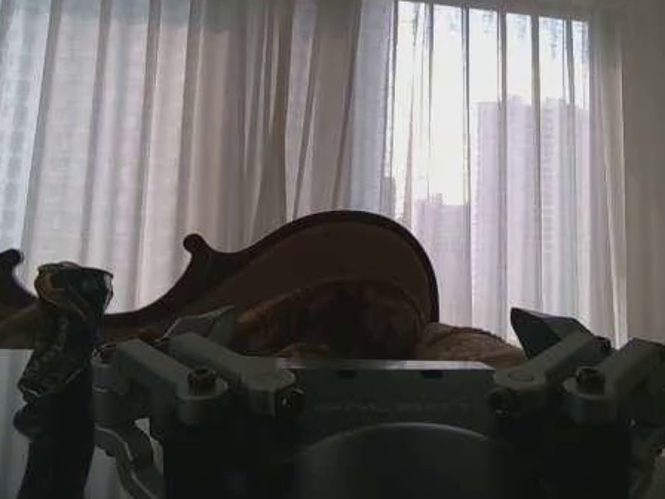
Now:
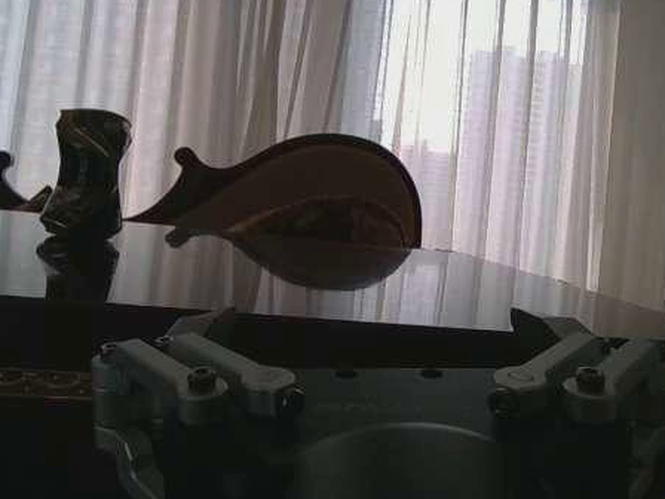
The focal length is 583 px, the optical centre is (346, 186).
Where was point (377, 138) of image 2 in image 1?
[388, 208]
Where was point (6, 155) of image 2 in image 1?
[16, 252]
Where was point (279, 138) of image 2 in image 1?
[289, 216]
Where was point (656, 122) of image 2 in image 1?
out of view
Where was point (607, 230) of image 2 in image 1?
[632, 290]
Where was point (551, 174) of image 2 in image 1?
[568, 232]
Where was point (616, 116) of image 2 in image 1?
[629, 172]
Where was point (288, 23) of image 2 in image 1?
[293, 99]
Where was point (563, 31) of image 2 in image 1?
[566, 89]
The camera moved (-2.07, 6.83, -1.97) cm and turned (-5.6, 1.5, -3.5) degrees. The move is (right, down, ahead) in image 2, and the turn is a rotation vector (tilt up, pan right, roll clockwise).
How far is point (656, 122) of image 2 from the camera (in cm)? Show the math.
Match in image 1: out of view, so can't triangulate
Depth by eye ≈ 206.5 cm
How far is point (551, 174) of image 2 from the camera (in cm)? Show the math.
Match in image 1: (568, 232)
Lens distortion: small
Corrected for the turn = (568, 232) rotated by (5.6, -1.5, 3.5) degrees = (548, 188)
Parallax in y = 188 − 174 = 14 px
Pixels from centre = 188 − 186 = 2 px
Depth = (focal length × move down − pixels from centre × move ahead) / parallax = (583 × 6.83 − 2 × (-1.97)) / 14 = (3981.89 − (-3.94)) / 14 = 3985.83 / 14 = 284.7 cm
